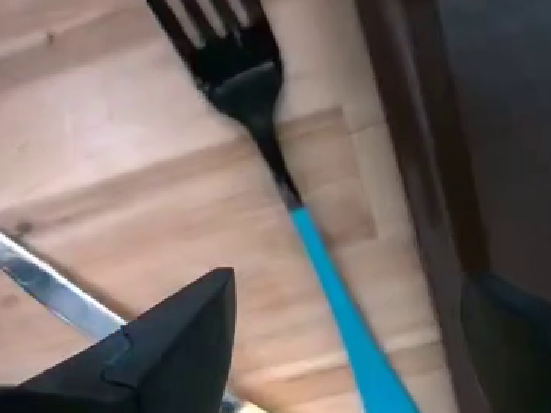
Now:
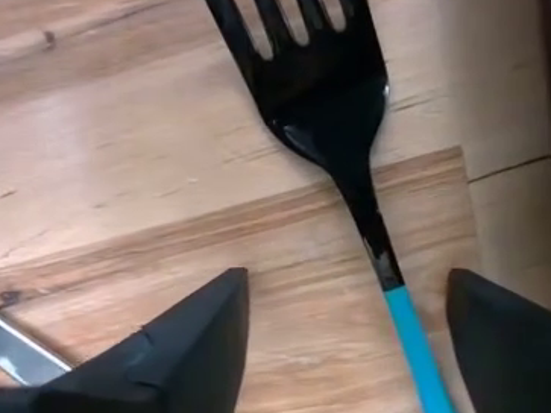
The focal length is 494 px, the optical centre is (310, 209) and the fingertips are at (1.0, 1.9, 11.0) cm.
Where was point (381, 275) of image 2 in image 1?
[289, 205]
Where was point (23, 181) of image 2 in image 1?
[33, 140]
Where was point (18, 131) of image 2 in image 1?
[31, 102]
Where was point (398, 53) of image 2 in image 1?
[289, 42]
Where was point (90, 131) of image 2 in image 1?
[81, 101]
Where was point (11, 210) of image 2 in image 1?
[25, 161]
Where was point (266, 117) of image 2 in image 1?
[202, 89]
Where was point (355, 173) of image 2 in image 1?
[264, 130]
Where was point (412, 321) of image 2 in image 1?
[317, 241]
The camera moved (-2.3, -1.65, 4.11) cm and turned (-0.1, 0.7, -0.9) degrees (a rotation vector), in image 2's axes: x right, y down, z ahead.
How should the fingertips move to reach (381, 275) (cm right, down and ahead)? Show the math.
Same point in image 1: (289, 205)
Lens distortion: small
Without the rotation = (289, 205) rotated by (0.1, -0.7, 0.9) degrees = (283, 204)
Disparity in x = 283 - 381 = -98 px
Pixels from centre = 283 - 310 = -27 px
Depth = (focal length * move right - pixels from centre * move ahead) / disparity = (494 * (-2.3) - (-27) * 4.11) / (-98) = (-1136.2 - (-110.97)) / (-98) = -1025.23 / (-98) = 10.5 cm
Right of the camera = (x - centre x) * depth / focal length = (381 - 310) * 10.5 / 494 = 1.5 cm
Down from the camera = (y - centre y) * depth / focal length = (275 - 209) * 10.5 / 494 = 1.4 cm
Offset = (right, down, depth) - fingertips = (1.5, 1.4, 10.5) - (1.0, 1.9, 11.0) = (0.5, -0.5, -0.5) cm
Between the fingers? yes
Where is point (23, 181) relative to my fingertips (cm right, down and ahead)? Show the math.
Same point in image 1: (33, 140)
Lens distortion: small
Without the rotation = (33, 140) rotated by (0.1, -0.7, 0.9) degrees = (26, 134)
Disparity in y = 134 - 181 = -47 px
Pixels from centre = 134 - 209 = -75 px
Depth = (focal length * move down - pixels from centre * move ahead) / disparity = (494 * (-1.65) - (-75) * 4.11) / (-47) = (-815.1 - (-308.25)) / (-47) = -506.85 / (-47) = 10.8 cm
Right of the camera = (x - centre x) * depth / focal length = (23 - 310) * 10.8 / 494 = -6.3 cm
Down from the camera = (y - centre y) * depth / focal length = (181 - 209) * 10.8 / 494 = -0.6 cm
Offset = (right, down, depth) - fingertips = (-6.3, -0.6, 10.8) - (1.0, 1.9, 11.0) = (-7.3, -2.5, -0.2) cm
Between the fingers? no
